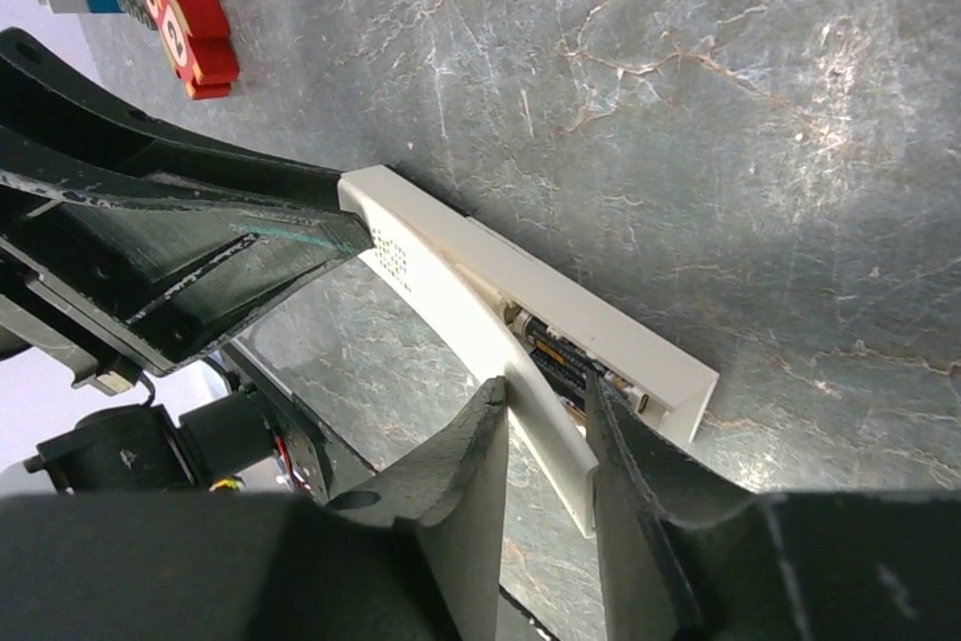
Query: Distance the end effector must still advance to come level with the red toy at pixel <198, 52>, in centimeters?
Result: 20.5 cm.
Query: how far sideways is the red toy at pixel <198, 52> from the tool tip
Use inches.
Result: 7.0 in to the left.
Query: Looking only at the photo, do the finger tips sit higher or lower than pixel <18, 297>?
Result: Lower.
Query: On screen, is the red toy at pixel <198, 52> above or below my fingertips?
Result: Above.
